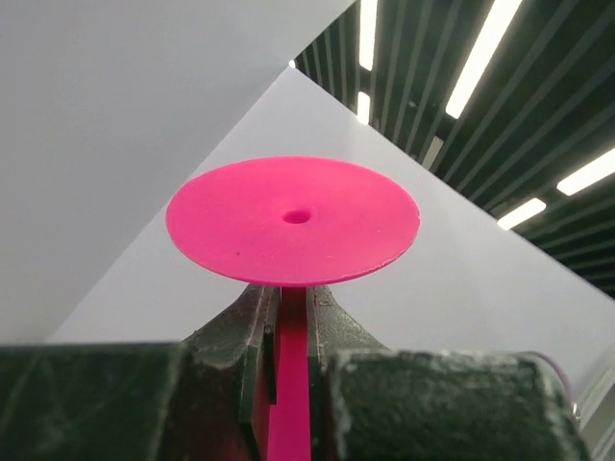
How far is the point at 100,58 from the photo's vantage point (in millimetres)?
557

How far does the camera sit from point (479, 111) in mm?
2509

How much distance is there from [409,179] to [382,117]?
106.45 inches

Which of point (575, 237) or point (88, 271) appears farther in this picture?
point (575, 237)

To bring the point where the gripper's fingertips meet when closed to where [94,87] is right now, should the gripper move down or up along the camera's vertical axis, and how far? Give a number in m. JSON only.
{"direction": "up", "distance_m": 0.244}

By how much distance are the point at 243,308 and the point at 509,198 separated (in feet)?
11.260

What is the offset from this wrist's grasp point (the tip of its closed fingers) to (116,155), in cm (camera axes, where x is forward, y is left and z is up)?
(55.3, 36.2, 16.5)

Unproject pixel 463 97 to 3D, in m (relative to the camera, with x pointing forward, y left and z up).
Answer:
(2.433, -0.989, 0.891)

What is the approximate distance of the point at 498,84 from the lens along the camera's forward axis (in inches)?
86.90

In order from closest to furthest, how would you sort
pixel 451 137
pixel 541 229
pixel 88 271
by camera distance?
pixel 88 271 → pixel 451 137 → pixel 541 229

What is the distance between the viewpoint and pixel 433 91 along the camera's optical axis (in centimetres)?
264.4

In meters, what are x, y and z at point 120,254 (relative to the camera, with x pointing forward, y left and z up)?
(0.913, 0.466, -0.051)

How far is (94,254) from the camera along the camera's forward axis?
0.831 meters

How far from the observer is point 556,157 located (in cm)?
234.8

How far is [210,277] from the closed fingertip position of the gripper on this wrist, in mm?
771

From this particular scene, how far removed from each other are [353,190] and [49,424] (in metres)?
0.100

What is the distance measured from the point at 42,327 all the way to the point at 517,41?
2284 mm

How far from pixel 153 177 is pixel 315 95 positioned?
1.442ft

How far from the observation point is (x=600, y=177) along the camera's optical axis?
7.251ft

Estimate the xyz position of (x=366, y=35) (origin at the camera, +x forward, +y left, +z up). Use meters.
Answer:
(2.579, -0.379, 1.376)

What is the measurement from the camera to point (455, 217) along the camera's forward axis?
894 millimetres

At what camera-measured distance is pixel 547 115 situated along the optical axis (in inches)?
84.67

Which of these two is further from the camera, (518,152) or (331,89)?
(331,89)

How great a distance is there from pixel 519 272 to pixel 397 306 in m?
0.294

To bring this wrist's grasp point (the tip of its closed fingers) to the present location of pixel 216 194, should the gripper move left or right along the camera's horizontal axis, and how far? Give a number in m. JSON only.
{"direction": "left", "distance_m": 0.026}

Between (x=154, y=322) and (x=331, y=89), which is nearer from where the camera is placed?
(x=154, y=322)

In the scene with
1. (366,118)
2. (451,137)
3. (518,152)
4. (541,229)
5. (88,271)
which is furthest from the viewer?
(366,118)
